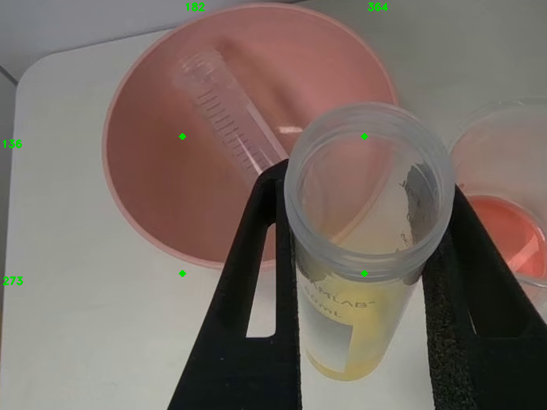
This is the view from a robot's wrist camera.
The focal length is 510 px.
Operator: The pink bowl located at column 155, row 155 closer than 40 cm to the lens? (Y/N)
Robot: Y
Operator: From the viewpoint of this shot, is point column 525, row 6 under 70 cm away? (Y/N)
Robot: Y
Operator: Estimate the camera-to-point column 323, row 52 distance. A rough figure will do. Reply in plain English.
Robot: Measured from the camera, point column 323, row 52 is 29 cm away.
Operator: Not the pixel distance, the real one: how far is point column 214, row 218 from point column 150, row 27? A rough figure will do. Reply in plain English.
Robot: The segment joining point column 214, row 218 and point column 150, row 27 has a length of 17 cm.
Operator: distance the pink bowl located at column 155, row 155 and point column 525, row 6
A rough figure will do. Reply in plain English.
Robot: The segment joining the pink bowl located at column 155, row 155 and point column 525, row 6 has a length of 27 cm.
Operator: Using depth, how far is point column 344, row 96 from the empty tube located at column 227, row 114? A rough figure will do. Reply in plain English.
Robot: The distance from point column 344, row 96 to the empty tube located at column 227, row 114 is 7 cm.
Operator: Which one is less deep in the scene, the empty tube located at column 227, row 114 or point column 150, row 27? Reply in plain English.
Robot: Out of the empty tube located at column 227, row 114 and point column 150, row 27, closest to the camera is the empty tube located at column 227, row 114.
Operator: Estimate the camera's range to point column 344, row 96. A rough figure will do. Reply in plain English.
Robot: The range from the camera to point column 344, row 96 is 30 cm.
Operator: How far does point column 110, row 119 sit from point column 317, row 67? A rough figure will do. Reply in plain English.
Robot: A straight line from point column 317, row 67 to point column 110, row 119 would be 12 cm long.
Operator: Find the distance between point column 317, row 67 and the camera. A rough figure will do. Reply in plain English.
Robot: In this image, the depth of point column 317, row 67 is roughly 30 cm.
